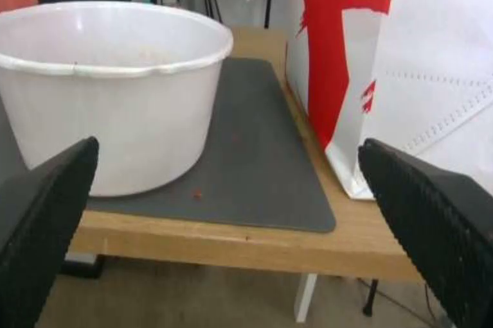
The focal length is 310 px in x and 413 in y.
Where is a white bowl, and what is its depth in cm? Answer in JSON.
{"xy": [140, 94], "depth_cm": 22.3}
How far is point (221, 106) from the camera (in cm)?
44.2
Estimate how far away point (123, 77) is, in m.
0.209
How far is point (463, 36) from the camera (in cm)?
24.3
